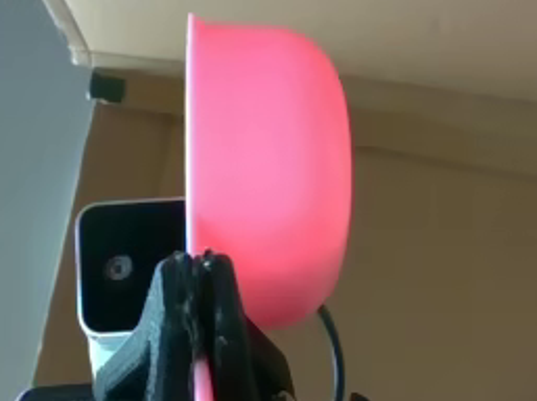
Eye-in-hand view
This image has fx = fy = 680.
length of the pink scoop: 6.4 centimeters.
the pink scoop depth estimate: 13.5 centimeters.
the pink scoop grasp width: 3.3 centimeters.
